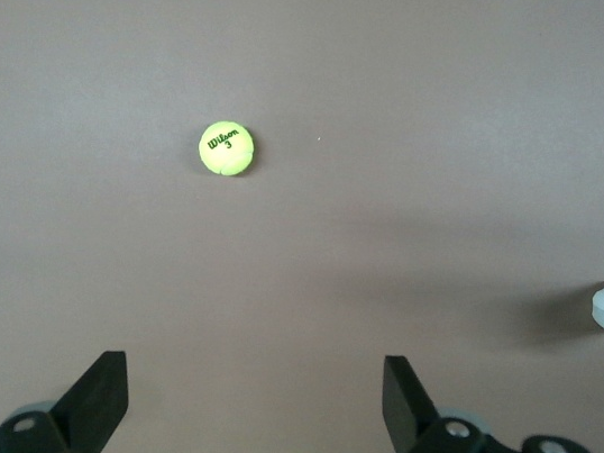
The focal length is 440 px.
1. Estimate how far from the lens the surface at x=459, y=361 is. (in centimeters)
About 64.1 cm
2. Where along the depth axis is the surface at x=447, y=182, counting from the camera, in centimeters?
About 60.4 cm
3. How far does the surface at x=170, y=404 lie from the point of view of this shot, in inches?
About 25.0 in
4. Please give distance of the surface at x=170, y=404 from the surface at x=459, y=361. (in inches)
About 16.8 in
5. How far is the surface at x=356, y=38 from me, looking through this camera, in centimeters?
About 57.1 cm
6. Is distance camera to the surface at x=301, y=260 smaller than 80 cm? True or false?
True
